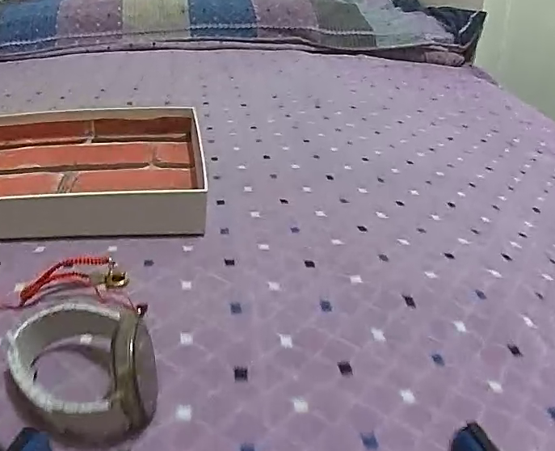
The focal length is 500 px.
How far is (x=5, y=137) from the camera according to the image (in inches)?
20.04

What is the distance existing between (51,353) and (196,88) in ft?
1.972

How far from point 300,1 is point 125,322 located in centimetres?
124.4

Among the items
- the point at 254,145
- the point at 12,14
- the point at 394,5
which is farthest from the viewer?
the point at 394,5

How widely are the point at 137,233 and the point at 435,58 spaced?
1.181 metres

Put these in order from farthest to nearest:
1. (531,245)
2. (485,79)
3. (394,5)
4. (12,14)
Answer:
1. (394,5)
2. (485,79)
3. (12,14)
4. (531,245)

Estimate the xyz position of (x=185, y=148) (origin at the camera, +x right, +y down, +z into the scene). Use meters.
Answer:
(-0.096, -0.083, 0.520)

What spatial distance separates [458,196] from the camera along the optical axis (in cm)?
46.6

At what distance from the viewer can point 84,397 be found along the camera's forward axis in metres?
0.207

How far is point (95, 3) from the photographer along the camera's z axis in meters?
1.107

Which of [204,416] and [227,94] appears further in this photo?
[227,94]

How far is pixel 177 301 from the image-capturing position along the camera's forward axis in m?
0.278

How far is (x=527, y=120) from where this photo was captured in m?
0.829

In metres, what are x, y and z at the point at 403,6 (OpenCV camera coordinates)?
(0.422, -0.737, 1.524)

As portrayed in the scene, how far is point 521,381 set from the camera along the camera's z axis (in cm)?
23.6

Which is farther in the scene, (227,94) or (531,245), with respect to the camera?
(227,94)

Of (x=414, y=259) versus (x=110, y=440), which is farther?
(x=414, y=259)

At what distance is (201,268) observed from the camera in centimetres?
31.5

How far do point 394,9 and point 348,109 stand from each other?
947mm

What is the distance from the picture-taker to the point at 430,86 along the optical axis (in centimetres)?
97.3

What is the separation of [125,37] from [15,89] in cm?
41.7

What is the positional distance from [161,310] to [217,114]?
1.351 ft

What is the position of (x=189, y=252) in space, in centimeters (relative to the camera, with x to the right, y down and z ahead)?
(-5.9, 1.8, 33.1)
